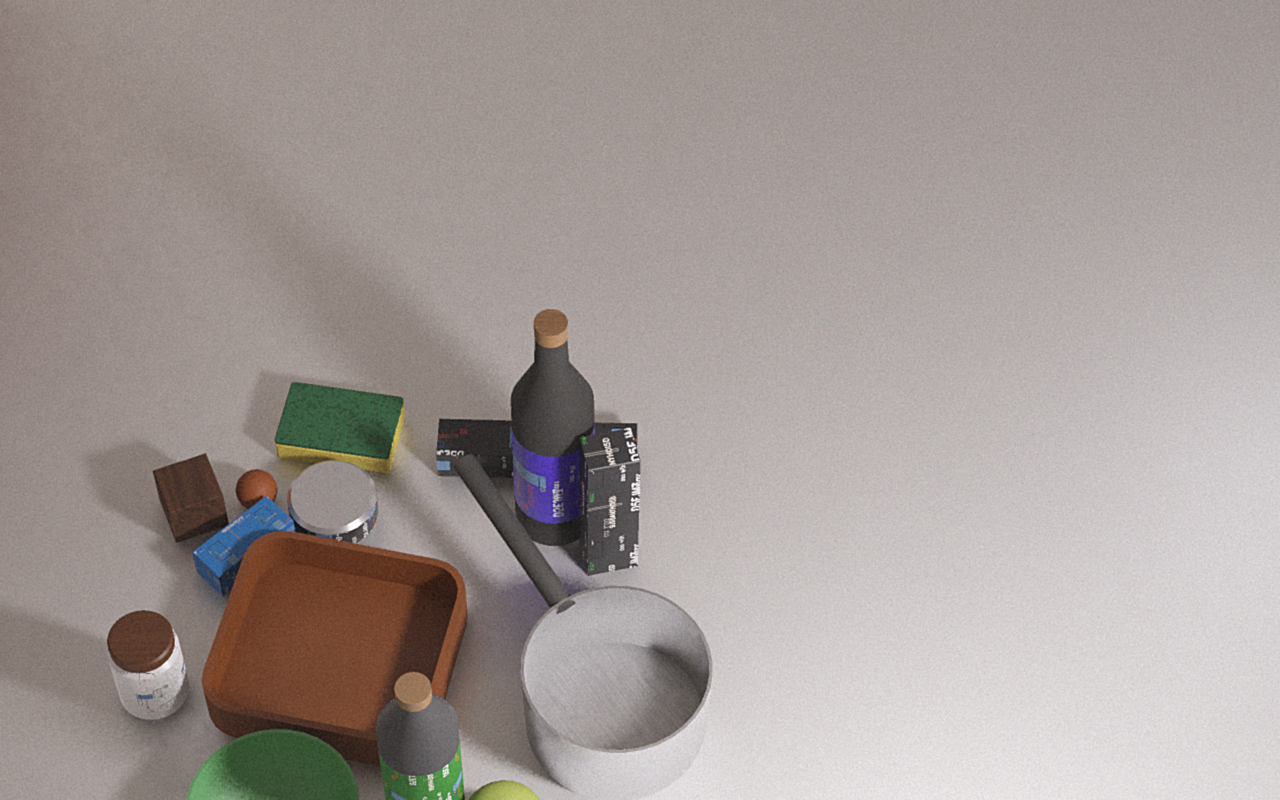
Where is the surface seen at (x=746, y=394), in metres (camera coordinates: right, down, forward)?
(0.106, -0.005, 2.572)

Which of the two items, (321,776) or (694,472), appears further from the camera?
(694,472)

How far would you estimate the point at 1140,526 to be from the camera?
2.487 metres

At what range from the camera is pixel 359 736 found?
7.496 feet

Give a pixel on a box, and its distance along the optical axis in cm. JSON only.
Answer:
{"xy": [235, 543], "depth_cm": 241.6}

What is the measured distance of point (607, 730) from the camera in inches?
92.23

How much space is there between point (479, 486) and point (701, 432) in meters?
0.282

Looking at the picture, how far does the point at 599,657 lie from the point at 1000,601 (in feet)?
1.260

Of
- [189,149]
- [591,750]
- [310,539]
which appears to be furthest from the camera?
[189,149]

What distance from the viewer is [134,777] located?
7.585 feet

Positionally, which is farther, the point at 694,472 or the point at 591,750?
the point at 694,472

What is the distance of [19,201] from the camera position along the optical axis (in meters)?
2.704

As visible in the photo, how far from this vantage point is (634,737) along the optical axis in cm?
233.9

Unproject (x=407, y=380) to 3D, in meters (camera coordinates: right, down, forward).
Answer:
(-0.232, -0.019, 2.575)

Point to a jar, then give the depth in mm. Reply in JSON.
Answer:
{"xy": [147, 665], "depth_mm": 2269}

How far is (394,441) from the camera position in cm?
250.8

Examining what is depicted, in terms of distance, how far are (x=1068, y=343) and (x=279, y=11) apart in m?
0.952

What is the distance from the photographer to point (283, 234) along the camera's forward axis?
2683 mm

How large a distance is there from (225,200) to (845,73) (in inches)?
27.10
